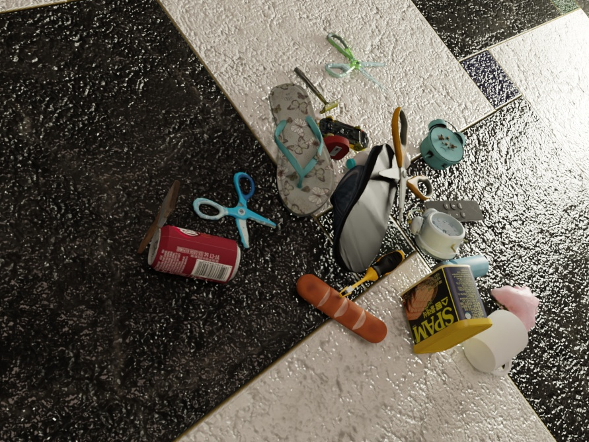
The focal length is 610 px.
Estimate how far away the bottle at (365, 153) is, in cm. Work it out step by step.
Edge pixels: (346, 160), (410, 160)
Actual span across the view ≈ 11.9 cm
Span in the image = 410 − 346 = 64 px
Depth = focal length × actual span ÷ span in the image = 610 × 11.9 ÷ 64 = 113.4 cm
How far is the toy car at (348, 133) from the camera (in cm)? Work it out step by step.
Edge pixels: (318, 123), (369, 144)
Actual span across the view ≈ 10.1 cm
Span in the image = √((369 − 318)² + (144 − 123)²) = 55 px
Depth = focal length × actual span ÷ span in the image = 610 × 10.1 ÷ 55 = 112.0 cm
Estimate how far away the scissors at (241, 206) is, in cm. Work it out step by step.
Edge pixels: (238, 171), (274, 228)
Actual span across the view ≈ 10.4 cm
Span in the image = √((274 − 238)² + (228 − 171)²) = 67 px
Depth = focal length × actual span ÷ span in the image = 610 × 10.4 ÷ 67 = 94.7 cm
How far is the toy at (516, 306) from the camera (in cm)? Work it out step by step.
Edge pixels: (494, 288), (533, 327)
Actual span across the view ≈ 10.4 cm
Span in the image = √((533 − 494)² + (327 − 288)²) = 55 px
Depth = focal length × actual span ÷ span in the image = 610 × 10.4 ÷ 55 = 115.3 cm
